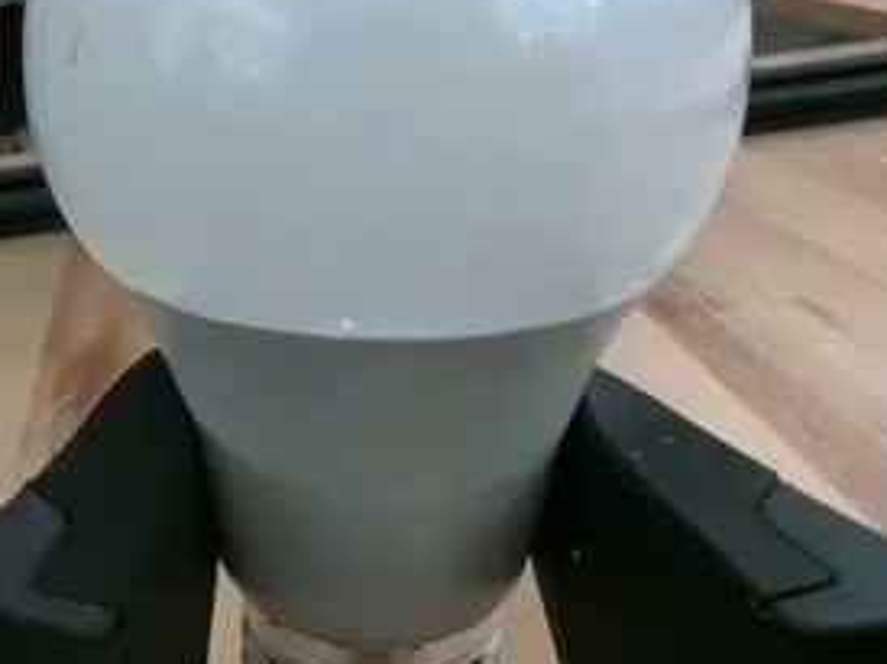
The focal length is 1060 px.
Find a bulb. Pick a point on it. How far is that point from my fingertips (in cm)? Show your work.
Where the fingertips would meet: at (409, 400), depth ≈ 10.9 cm
Bulb: at (386, 17), depth ≈ 6.1 cm
Ahead = object depth - fingertip depth = 6.1 - 10.9 = -4.8 cm
Right of the fingertips ≈ -0.6 cm
Down from the fingertips ≈ -3.0 cm
Total distance = sqrt(ahead^2 + right^2 + down^2) = sqrt((-4.8)^2 + (-0.6)^2 + (-3.0)^2) = 5.7 cm
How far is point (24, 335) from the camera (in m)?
0.433
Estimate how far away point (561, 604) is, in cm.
9.2
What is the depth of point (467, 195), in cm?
6.3
